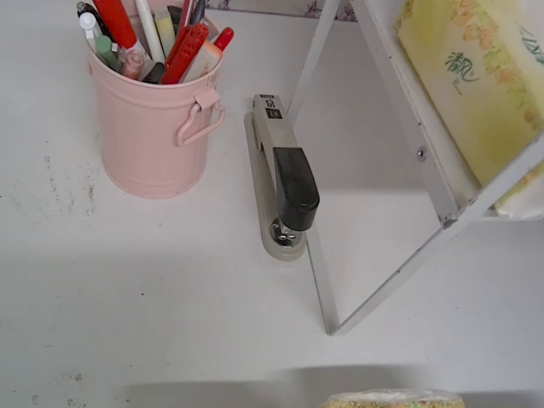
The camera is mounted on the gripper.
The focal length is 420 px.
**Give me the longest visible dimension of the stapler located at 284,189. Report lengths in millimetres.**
Approx. 147 mm.

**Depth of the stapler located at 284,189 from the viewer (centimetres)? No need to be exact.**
Approx. 31 cm.

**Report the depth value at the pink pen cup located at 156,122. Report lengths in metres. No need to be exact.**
Approx. 0.28 m.

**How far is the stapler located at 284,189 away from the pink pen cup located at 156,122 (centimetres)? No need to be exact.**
Approx. 10 cm.

